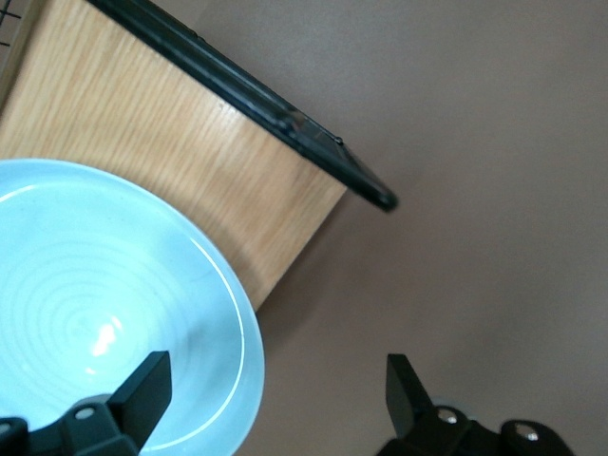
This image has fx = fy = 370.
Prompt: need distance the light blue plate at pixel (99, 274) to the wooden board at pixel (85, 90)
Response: 8.6 cm

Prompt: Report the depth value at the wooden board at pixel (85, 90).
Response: 15.7 cm

